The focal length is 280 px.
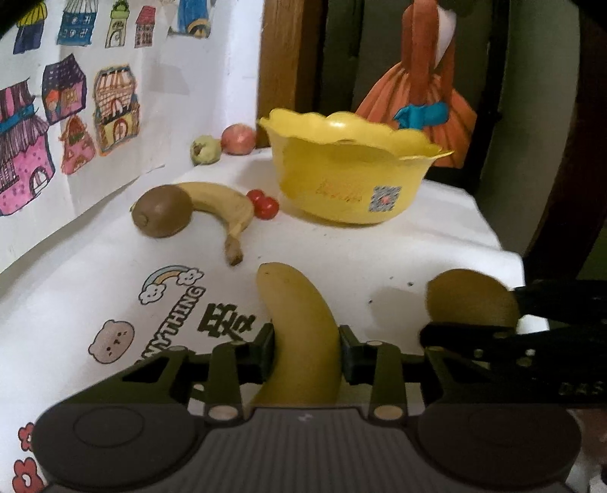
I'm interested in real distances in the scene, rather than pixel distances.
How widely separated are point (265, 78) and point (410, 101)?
0.53 m

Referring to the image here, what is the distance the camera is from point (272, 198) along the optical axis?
0.30 meters

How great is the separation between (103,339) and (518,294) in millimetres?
284

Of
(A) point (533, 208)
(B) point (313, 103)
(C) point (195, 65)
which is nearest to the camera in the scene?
(C) point (195, 65)

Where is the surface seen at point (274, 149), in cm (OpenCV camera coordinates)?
(-3.2, -11.7, 27.2)

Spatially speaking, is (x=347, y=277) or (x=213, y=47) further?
(x=213, y=47)

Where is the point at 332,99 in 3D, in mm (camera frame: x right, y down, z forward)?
(76, -456, 684)

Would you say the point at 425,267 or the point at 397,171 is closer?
the point at 397,171

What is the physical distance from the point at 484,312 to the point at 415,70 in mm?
883

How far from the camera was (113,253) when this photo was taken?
23.1 centimetres

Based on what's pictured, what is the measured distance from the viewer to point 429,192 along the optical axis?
43.2 cm

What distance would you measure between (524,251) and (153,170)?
126.0 centimetres

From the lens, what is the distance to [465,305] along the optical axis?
0.14 m

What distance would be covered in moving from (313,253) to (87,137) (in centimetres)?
26.8

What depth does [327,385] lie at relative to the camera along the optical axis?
12.1 centimetres

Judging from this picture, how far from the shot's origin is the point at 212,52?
0.39 m

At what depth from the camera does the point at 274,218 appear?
310 mm

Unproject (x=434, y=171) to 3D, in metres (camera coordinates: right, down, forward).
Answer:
(0.497, -0.354, 0.966)

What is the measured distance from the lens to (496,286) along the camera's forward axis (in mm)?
141

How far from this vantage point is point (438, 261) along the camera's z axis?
27.1 centimetres

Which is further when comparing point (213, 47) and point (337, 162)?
point (213, 47)

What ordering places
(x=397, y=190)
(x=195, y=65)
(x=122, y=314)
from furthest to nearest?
(x=195, y=65), (x=397, y=190), (x=122, y=314)

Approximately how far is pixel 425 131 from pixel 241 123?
675mm
